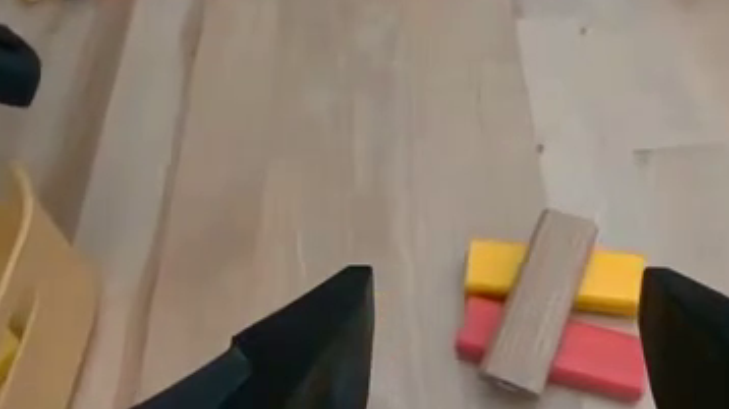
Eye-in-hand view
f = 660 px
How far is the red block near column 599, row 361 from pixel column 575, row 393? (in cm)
About 1.9 cm.
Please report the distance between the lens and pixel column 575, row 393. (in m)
Depth: 0.264 m.
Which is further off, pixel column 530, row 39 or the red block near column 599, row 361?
My answer is pixel column 530, row 39.
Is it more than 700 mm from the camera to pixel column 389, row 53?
Nope.
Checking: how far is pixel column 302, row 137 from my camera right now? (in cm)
The depth is 35.3 cm.
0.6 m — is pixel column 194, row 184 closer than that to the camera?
Yep.
